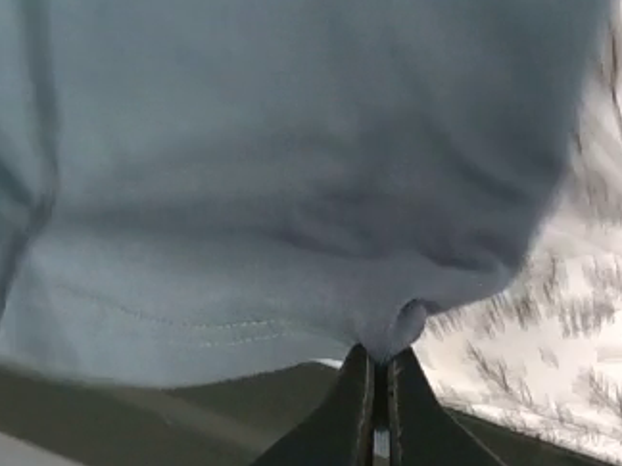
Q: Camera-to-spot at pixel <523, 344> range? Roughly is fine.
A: ~0.20 m
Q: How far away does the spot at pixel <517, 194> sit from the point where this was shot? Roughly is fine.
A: ~0.17 m
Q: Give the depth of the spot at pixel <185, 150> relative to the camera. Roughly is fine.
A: ~0.20 m
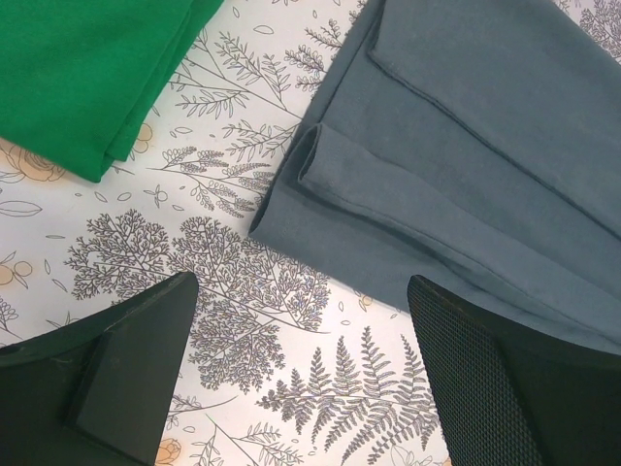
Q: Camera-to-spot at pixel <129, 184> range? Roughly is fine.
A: ~0.21 m
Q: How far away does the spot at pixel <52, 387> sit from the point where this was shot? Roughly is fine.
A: ~0.07 m
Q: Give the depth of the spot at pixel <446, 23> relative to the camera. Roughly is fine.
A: ~0.25 m
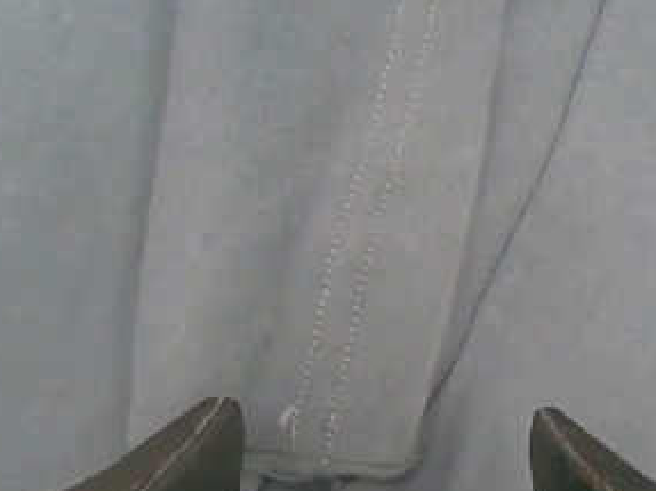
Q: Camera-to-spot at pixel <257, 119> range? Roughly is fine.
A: ~0.19 m
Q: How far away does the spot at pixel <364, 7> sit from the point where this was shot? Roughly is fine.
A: ~0.19 m
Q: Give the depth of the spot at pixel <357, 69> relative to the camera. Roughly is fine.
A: ~0.19 m
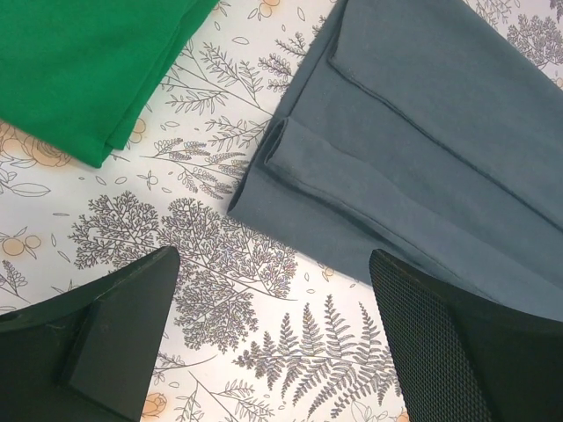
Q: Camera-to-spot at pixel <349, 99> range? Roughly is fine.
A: ~0.26 m
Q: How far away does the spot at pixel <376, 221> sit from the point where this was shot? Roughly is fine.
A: ~0.25 m
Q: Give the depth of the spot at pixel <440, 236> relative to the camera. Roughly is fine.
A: ~0.29 m
